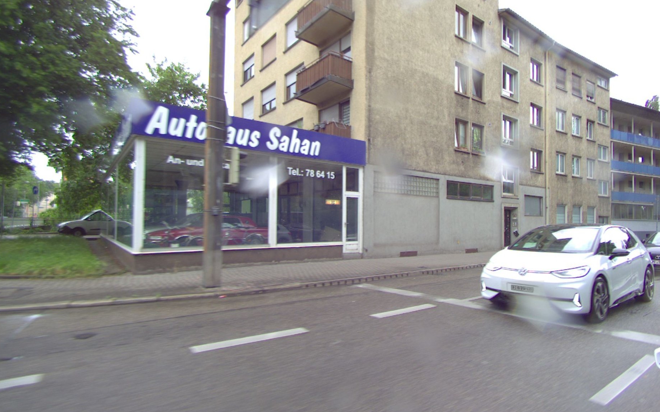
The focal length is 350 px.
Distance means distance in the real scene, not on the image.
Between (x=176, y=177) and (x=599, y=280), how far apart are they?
17.6 meters

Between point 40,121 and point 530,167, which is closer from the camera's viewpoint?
point 40,121

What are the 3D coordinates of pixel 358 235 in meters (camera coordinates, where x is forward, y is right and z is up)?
(13.83, 1.12, -1.12)

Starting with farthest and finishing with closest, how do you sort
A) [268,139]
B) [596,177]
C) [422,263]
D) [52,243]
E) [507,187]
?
[596,177] > [507,187] > [52,243] > [422,263] > [268,139]

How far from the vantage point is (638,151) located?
1425 inches

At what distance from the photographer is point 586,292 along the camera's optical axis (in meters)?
5.32

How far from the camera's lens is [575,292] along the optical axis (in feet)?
17.4

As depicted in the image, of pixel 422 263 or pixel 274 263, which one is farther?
pixel 422 263

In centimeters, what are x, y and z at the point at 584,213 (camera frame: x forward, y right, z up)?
(2648, 1907, -53)

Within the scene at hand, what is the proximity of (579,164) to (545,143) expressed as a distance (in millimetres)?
4846

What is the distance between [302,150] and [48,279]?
7.76 m

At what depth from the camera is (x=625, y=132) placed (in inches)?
1290

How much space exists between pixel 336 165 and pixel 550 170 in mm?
17867

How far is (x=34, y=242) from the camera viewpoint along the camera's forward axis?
13719 mm

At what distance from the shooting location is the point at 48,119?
42.2 feet

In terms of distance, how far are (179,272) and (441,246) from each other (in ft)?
39.0

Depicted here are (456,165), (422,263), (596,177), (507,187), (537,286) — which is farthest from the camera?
(596,177)

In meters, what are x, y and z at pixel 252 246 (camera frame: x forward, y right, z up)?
(11.11, -2.47, -1.24)

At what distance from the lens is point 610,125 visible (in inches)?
1343

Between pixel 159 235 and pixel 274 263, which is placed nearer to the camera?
pixel 159 235

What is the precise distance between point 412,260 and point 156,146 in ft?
31.5

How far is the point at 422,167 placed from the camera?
16.2 meters

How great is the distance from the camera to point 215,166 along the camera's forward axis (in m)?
8.13
